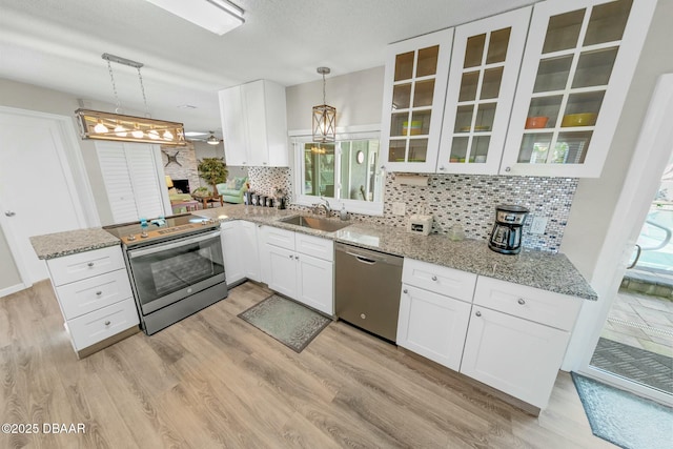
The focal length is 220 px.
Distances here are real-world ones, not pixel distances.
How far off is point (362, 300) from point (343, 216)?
3.16ft

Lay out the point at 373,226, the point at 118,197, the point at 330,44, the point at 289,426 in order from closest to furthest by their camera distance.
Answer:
the point at 289,426, the point at 330,44, the point at 373,226, the point at 118,197

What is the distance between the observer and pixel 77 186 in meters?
3.15

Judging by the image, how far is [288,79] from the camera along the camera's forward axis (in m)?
2.53

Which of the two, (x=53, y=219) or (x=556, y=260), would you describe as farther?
(x=53, y=219)

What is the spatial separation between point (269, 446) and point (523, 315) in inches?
65.2

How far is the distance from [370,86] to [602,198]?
1997 millimetres

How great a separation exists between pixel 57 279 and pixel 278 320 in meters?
1.67

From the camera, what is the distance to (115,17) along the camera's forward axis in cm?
141

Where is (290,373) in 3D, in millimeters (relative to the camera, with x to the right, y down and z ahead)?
(-351, 1147, 1716)

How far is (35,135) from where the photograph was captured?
2768mm

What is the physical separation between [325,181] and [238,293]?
5.77ft

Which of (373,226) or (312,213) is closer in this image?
(373,226)

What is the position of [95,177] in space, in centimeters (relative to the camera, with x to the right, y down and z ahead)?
(-353, -69, 327)

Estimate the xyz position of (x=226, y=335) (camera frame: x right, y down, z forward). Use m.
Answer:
(-1.02, 1.03, 2.07)

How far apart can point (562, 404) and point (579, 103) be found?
75.7 inches

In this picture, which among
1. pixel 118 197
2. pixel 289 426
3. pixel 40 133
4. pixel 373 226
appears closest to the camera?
pixel 289 426

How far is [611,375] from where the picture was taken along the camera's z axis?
162cm

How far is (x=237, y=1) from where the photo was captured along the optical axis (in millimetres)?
1277

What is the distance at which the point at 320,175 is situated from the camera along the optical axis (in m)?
2.89

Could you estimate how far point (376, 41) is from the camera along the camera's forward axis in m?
1.71

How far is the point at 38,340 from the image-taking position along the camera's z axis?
6.57ft

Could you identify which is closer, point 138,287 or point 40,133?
point 138,287
